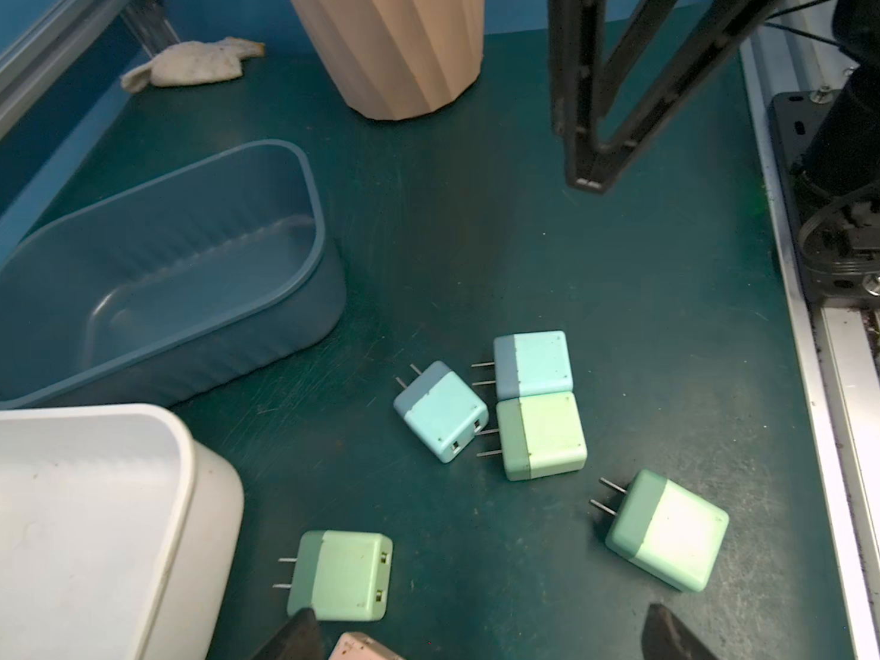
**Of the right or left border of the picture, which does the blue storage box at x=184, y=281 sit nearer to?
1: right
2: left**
2

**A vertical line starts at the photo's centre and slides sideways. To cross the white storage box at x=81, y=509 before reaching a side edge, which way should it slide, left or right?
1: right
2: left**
2

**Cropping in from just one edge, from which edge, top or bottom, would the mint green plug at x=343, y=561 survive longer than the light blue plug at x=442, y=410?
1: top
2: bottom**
1

